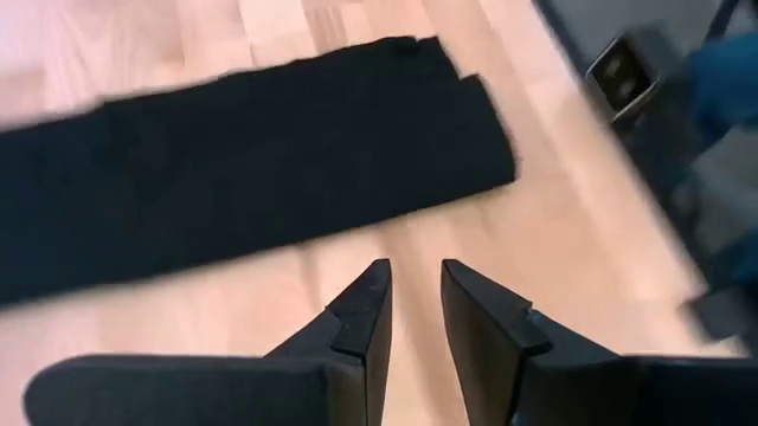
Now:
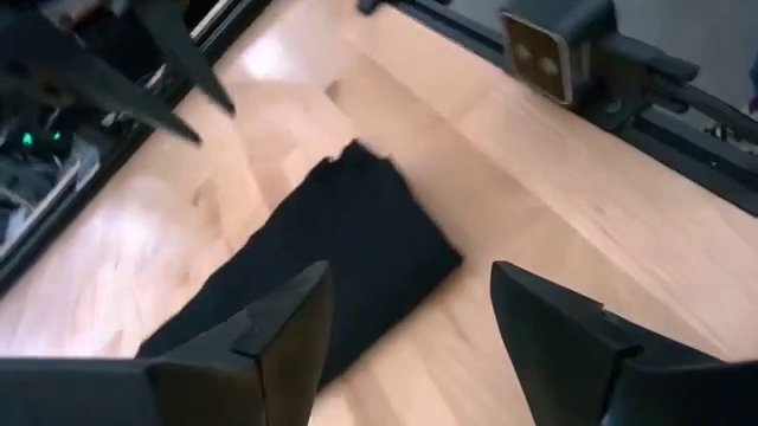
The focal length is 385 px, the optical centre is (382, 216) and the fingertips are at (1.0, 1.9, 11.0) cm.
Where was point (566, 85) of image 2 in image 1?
[623, 110]
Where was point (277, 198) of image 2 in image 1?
[329, 40]
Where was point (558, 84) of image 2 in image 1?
[620, 107]
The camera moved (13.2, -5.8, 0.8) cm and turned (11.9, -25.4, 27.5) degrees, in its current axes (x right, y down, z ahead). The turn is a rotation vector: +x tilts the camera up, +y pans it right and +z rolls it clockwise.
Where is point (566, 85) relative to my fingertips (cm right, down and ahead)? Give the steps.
Match in image 1: (623, 110)
Lens distortion: small
With the camera's turn undone = (623, 110) rotated by (-11.9, 25.4, -27.5) degrees = (822, -21)
Disparity in x = 822 - 566 = 256 px
Pixels from centre = 822 - 382 = 440 px
Depth = (focal length * move right - pixels from centre * move ahead) / disparity = (385 * 13.2 - 440 * 0.8) / 256 = (5082 - 352) / 256 = 4730 / 256 = 18.5 cm
Right of the camera ≈ 9.0 cm
Down from the camera ≈ -6.4 cm
From the fingertips = (right, down, depth) - fingertips = (9.0, -6.4, 18.5) - (1.0, 1.9, 11.0) = (8.0, -8.3, 7.5) cm
Between the fingers? no
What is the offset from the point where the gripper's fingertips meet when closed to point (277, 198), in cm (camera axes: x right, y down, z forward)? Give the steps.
Match in image 1: (329, 40)
Lens distortion: small
With the camera's turn undone = (329, 40) rotated by (-11.9, 25.4, -27.5) degrees = (442, 129)
Disparity in x = 442 - 277 = 165 px
Pixels from centre = 442 - 382 = 60 px
Depth = (focal length * move right - pixels from centre * move ahead) / disparity = (385 * 13.2 - 60 * 0.8) / 165 = (5082 - 48) / 165 = 5034 / 165 = 30.5 cm
Right of the camera = (x - centre x) * depth / focal length = (277 - 382) * 30.5 / 385 = -8.3 cm
Down from the camera = (y - centre y) * depth / focal length = (198 - 216) * 30.5 / 385 = -1.4 cm
From the fingertips = (right, down, depth) - fingertips = (-8.3, -1.4, 30.5) - (1.0, 1.9, 11.0) = (-9.3, -3.3, 19.5) cm
Between the fingers? no
